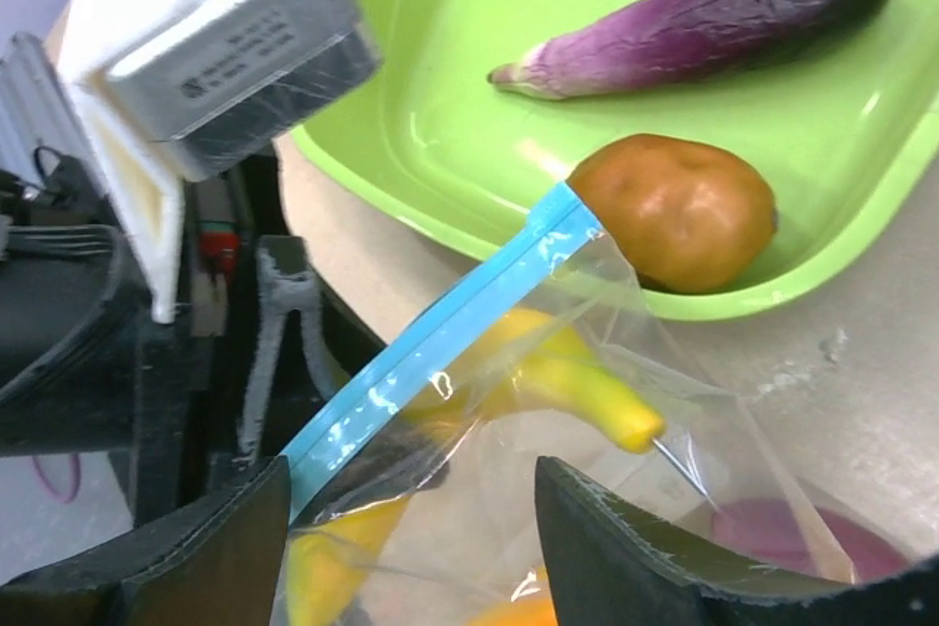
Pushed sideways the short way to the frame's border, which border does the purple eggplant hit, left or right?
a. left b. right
b
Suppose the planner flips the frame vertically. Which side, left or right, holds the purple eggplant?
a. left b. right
b
